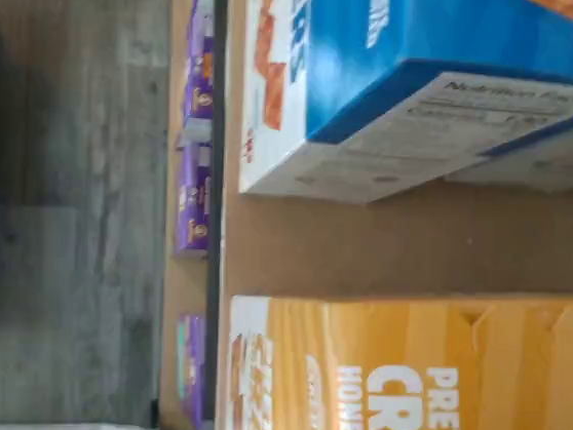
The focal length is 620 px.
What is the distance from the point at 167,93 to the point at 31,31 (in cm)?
23.5

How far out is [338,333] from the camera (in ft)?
0.463

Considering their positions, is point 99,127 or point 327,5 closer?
point 327,5

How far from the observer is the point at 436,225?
0.358 metres

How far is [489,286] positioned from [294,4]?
0.211 metres

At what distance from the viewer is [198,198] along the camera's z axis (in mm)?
781

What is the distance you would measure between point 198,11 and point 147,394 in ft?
1.964

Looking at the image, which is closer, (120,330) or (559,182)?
(559,182)

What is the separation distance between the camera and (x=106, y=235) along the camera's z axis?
39.84 inches

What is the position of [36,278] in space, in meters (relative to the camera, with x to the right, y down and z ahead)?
(-0.394, 0.100, 0.979)

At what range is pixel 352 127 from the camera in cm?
18.6

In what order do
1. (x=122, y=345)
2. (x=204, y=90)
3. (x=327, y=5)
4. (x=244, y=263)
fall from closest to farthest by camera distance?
1. (x=327, y=5)
2. (x=244, y=263)
3. (x=204, y=90)
4. (x=122, y=345)

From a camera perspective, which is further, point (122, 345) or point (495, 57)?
point (122, 345)

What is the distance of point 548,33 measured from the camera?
0.135 m

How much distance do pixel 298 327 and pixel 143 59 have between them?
96.5cm

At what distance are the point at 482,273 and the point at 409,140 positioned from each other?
0.619 feet

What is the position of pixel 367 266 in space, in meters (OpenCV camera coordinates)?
(0.045, 0.029, 0.345)

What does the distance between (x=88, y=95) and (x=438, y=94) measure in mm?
966

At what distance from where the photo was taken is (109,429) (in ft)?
3.086

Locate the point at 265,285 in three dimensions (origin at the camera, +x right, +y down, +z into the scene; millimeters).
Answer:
(-11, 38, 330)

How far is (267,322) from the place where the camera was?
0.221 m

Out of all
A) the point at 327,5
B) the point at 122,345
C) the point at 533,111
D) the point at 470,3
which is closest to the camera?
the point at 470,3

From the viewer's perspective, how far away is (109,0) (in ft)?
3.478
